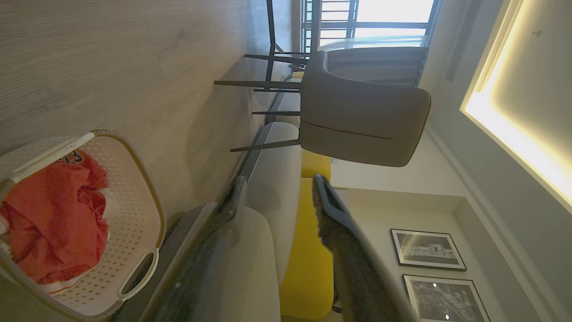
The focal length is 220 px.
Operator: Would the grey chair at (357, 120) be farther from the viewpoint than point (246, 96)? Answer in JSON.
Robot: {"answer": false}
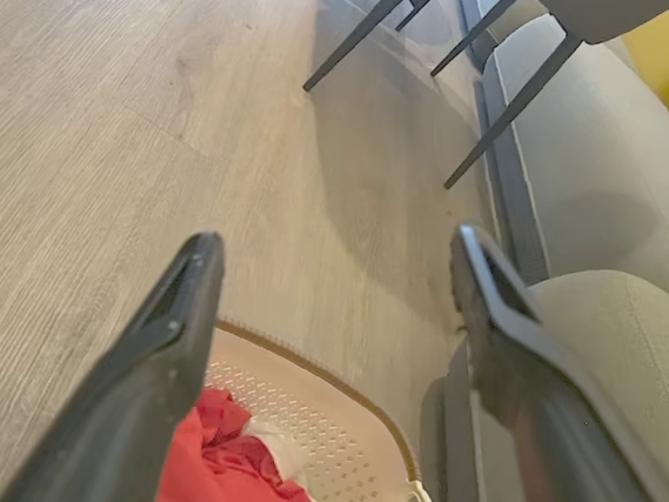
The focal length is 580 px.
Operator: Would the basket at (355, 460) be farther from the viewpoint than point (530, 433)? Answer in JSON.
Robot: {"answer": true}
